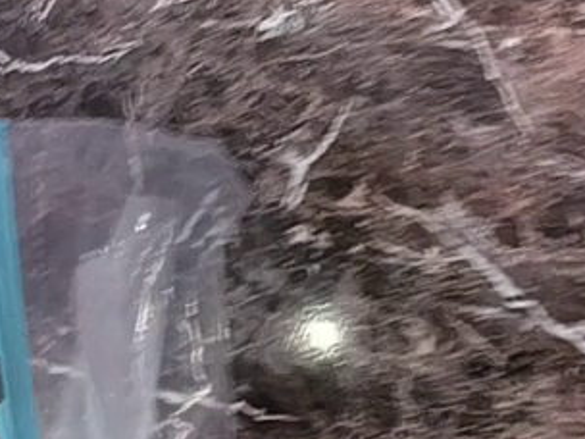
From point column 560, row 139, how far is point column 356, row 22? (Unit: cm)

~15.4 centimeters.

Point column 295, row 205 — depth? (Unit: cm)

~36.3 centimeters.

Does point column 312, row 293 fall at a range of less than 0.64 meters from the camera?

Yes.

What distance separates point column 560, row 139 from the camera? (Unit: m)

~0.315 meters.

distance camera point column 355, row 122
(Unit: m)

~0.370 meters.

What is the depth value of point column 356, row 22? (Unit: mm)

~402 millimeters.

